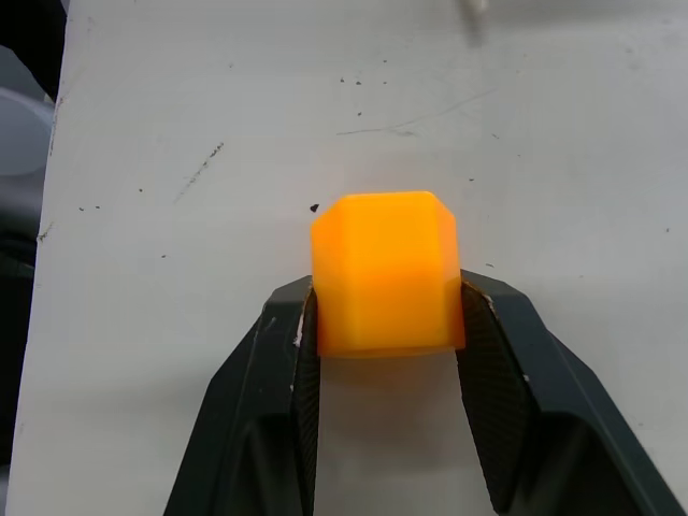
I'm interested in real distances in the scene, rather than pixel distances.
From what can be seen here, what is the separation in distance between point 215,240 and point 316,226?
2.9 cm

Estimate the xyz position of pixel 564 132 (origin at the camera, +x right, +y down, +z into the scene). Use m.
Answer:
(0.061, -0.034, 0.116)

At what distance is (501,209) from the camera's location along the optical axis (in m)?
0.108

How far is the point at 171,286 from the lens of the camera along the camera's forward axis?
102 millimetres

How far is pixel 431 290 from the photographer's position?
0.080 metres

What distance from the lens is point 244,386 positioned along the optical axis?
0.063 m

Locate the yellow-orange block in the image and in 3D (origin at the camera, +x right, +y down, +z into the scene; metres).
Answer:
[388,270], at (0.008, 0.003, 0.081)

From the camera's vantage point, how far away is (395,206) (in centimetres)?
8.5

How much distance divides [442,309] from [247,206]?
0.057 m

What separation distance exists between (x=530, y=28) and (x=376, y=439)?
0.411 ft

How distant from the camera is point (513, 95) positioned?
4.71 inches

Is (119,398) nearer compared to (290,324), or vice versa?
(290,324)

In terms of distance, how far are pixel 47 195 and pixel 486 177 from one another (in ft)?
0.381

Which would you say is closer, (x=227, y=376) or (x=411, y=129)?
(x=227, y=376)

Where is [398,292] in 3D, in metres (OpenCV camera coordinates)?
(0.010, 0.007, 0.080)

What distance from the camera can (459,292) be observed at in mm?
83

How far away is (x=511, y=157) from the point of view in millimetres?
113
